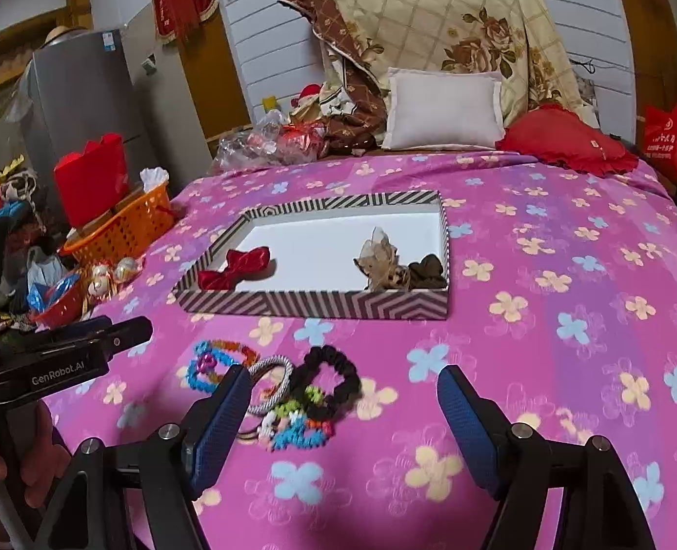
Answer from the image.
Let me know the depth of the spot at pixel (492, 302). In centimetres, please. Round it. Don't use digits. twenty-seven centimetres
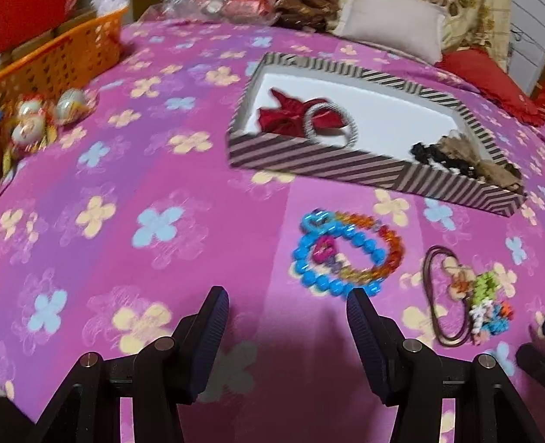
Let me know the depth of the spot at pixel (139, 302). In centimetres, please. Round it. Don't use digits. fifteen centimetres
